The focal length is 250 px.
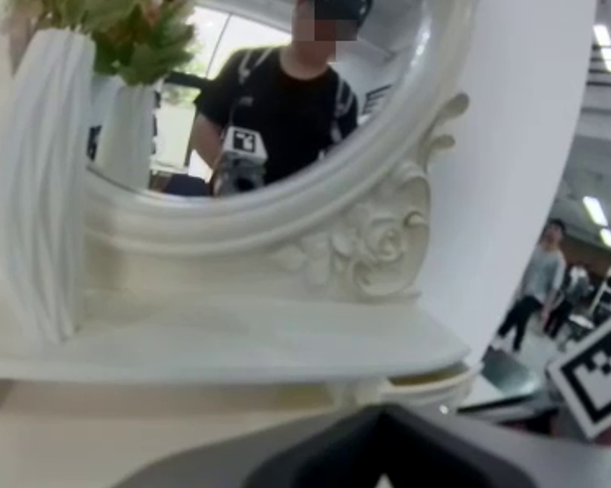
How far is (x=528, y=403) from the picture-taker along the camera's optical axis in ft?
0.401

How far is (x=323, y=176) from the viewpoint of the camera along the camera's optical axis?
0.259 meters

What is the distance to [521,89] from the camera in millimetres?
323

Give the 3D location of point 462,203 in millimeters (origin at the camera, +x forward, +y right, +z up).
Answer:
(368, 263, 78)

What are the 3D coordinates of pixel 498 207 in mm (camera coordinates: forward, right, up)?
(401, 381, 90)

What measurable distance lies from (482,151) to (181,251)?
45.7 centimetres

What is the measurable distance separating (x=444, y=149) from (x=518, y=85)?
26.6 centimetres

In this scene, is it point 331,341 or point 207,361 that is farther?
point 331,341

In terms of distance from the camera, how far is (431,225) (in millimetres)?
359

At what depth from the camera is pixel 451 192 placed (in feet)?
1.152

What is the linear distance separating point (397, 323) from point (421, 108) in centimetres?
27.7

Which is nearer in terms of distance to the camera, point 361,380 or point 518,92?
point 361,380

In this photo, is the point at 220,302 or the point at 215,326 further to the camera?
the point at 220,302

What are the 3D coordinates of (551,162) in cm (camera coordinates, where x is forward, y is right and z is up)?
(42.2, 59.4, 24.0)

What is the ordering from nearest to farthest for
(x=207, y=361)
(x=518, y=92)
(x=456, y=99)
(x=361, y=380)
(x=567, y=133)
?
(x=207, y=361), (x=361, y=380), (x=456, y=99), (x=518, y=92), (x=567, y=133)

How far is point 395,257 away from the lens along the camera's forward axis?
30.5cm

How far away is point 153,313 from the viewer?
0.785 feet

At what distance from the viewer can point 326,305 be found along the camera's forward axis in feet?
1.036

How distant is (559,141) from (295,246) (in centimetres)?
71.1

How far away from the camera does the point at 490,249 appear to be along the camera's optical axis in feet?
1.429

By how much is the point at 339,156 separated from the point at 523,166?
0.441 meters

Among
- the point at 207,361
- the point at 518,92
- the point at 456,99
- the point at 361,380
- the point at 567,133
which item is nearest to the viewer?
the point at 207,361

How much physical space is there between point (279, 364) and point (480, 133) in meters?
0.444
